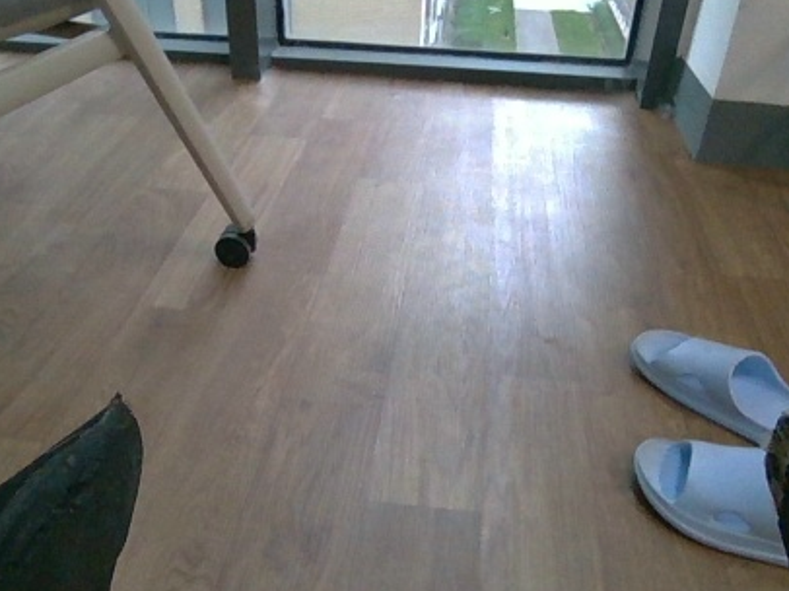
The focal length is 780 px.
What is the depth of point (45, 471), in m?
0.080
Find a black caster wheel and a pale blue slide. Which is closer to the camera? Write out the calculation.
Black caster wheel: at (236, 245), depth: about 101.1 cm
Pale blue slide: at (727, 383), depth: about 78.5 cm
Comparison: 78.5 < 101.1
Closer to the camera: pale blue slide
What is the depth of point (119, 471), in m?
0.090
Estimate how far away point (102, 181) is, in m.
1.237
